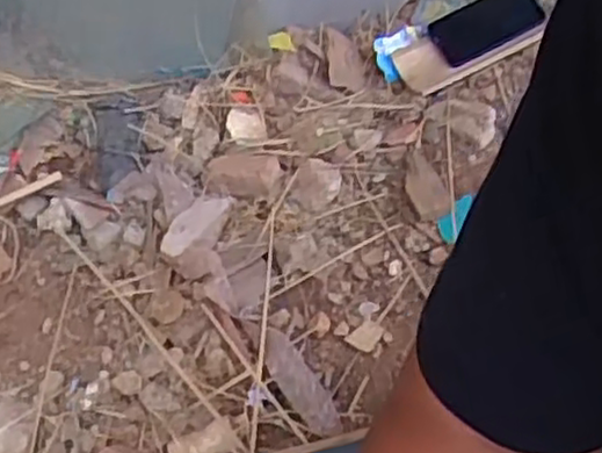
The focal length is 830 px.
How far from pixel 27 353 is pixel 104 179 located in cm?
24.0

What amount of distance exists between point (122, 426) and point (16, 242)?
301mm

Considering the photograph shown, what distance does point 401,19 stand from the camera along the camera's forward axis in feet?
3.665

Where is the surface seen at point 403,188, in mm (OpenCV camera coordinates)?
(123, -46, 1004)

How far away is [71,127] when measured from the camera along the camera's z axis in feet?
3.668

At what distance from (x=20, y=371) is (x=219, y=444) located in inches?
10.27

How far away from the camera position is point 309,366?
89.0 centimetres

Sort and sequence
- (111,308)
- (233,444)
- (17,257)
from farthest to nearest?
(17,257), (111,308), (233,444)

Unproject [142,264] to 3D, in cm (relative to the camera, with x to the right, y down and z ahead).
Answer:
(-18.7, 4.4, 98.5)

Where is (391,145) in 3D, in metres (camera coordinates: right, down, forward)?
(0.112, -0.100, 1.029)

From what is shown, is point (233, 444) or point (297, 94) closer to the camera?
point (233, 444)

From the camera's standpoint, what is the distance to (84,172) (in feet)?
3.557

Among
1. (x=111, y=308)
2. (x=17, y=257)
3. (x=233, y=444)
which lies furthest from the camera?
(x=17, y=257)

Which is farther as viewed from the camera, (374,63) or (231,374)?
(374,63)

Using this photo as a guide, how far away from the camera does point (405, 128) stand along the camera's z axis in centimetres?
103.7

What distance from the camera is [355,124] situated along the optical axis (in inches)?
40.82

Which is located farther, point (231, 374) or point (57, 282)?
point (57, 282)

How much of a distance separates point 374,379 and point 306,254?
155 millimetres

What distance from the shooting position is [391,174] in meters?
1.020

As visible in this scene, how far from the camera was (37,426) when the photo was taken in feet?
2.939

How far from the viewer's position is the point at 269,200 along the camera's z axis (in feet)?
3.257

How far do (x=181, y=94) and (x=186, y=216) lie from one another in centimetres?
18.7

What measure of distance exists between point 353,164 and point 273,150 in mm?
100
